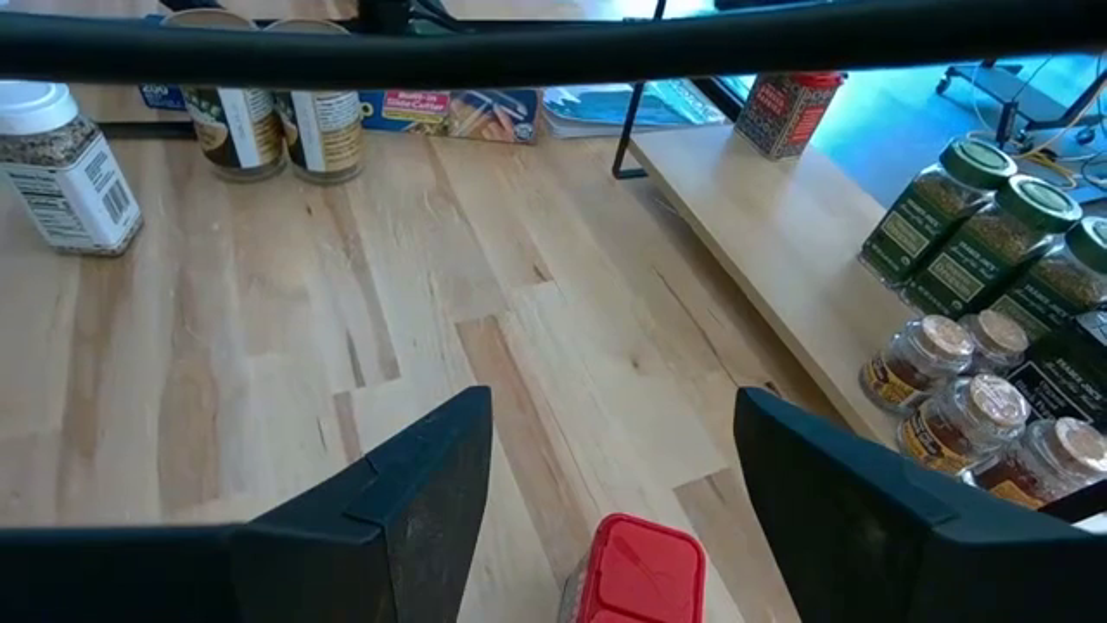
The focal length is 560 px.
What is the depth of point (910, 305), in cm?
42.2
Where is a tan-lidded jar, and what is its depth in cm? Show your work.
Position in the image: (924, 357)
Opposite edges: (874, 400), (958, 326)
Size in pixels = sqrt((958 - 874)**2 + (400 - 326)**2) = 112 px
Actual size ~ 6.4 cm
Depth = focal length * actual size / size in pixels = 560 * 6.4 / 112 = 32.0 cm
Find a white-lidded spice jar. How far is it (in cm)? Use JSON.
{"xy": [59, 165], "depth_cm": 32.2}
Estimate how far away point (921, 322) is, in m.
0.326
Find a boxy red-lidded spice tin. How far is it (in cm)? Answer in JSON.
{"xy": [635, 582], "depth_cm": 22.1}
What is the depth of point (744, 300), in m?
0.464
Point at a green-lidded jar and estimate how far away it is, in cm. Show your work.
Position in the image: (952, 189)
Opposite edges: (909, 183), (953, 227)
Size in pixels = sqrt((953 - 909)**2 + (227 - 183)**2) = 62 px
Actual size ~ 4.3 cm
Depth = focal length * actual size / size in pixels = 560 * 4.3 / 62 = 38.8 cm
